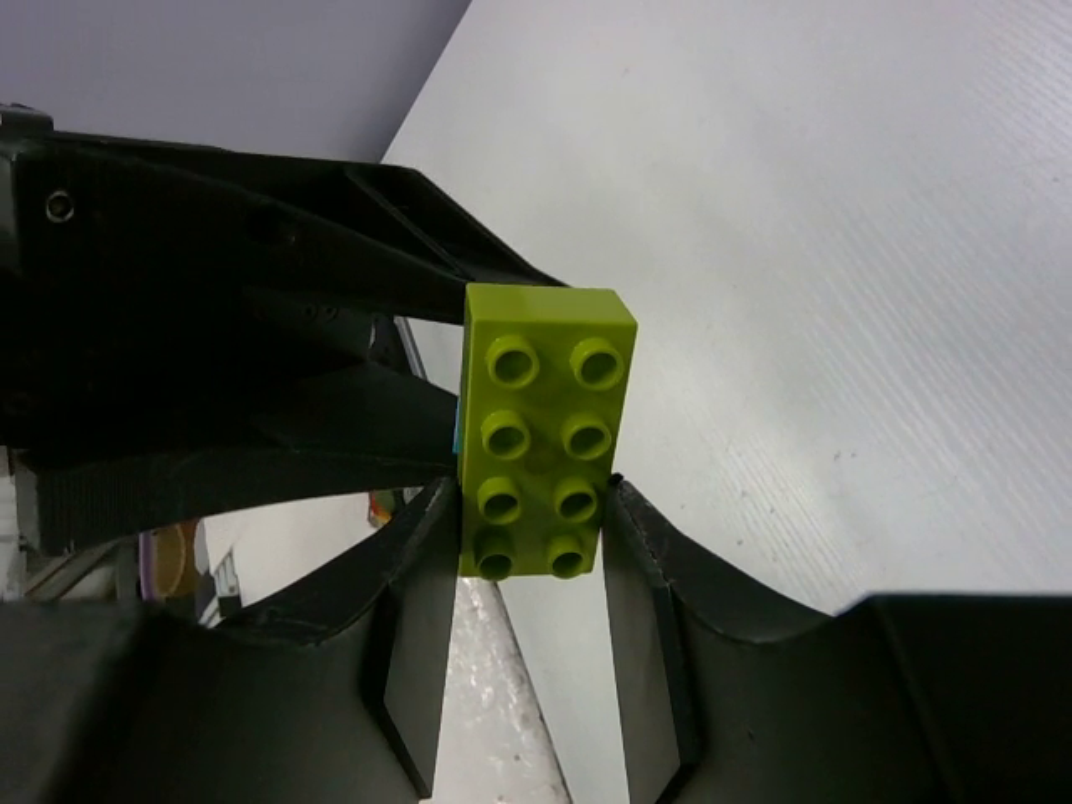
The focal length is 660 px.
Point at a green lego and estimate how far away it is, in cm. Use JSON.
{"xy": [548, 350], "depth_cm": 12.5}
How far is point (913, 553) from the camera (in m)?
0.281
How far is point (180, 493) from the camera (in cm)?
14.5
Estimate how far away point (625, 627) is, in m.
0.107
